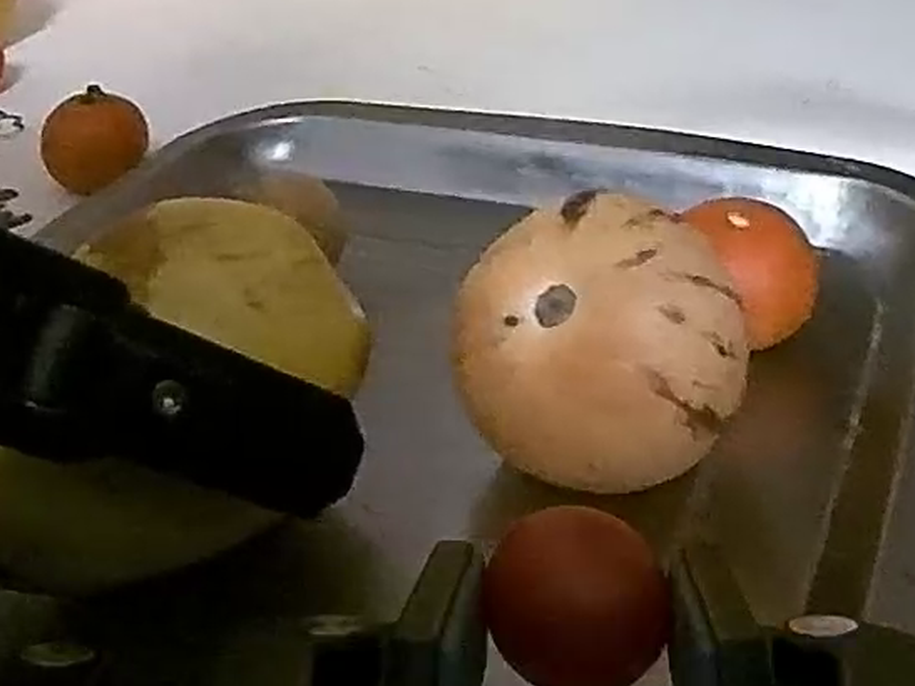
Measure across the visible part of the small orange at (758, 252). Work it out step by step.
Actual span ≈ 3.0 cm
Endpoints: (728, 197), (800, 329)
Apparent span = √((800 − 728)² + (329 − 197)²) = 150 px
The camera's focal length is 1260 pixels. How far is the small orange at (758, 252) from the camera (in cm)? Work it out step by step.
Depth = focal length × actual span / apparent span = 1260 × 3.0 / 150 = 25.2 cm
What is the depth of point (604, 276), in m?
0.20
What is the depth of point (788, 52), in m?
0.40
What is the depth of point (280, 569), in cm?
19.9
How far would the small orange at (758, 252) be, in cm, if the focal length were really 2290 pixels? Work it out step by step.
Depth = focal length × actual span / apparent span = 2290 × 3.0 / 150 = 45.8 cm
